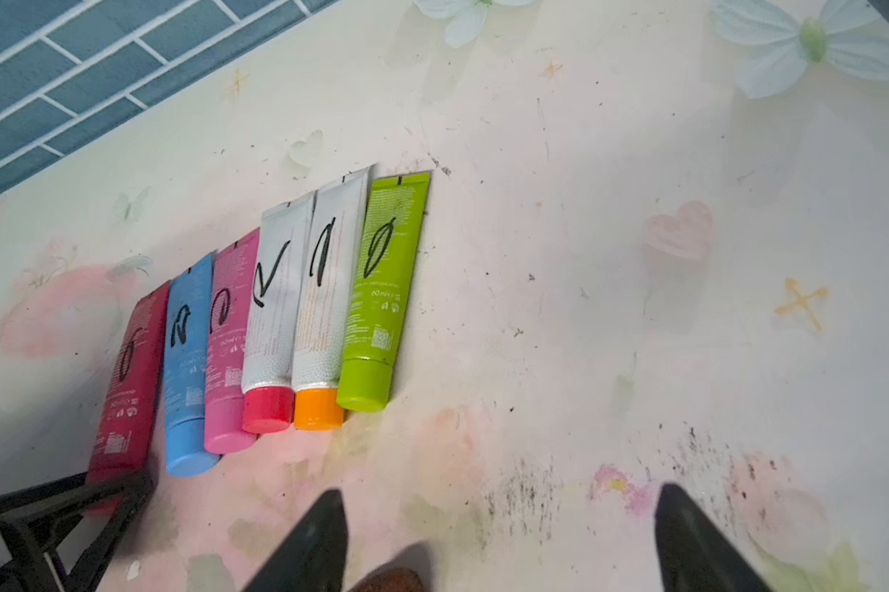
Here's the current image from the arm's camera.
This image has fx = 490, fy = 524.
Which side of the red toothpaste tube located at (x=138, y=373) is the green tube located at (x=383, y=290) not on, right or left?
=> Left
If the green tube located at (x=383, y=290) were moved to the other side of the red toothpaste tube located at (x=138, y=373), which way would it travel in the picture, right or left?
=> Left
